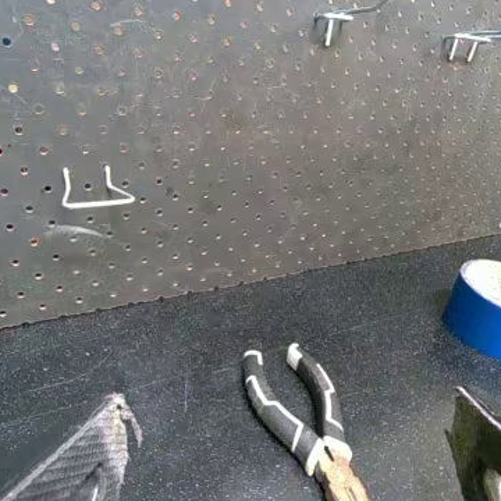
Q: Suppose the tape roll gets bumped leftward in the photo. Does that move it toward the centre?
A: yes
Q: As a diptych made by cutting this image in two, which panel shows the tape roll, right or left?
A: right
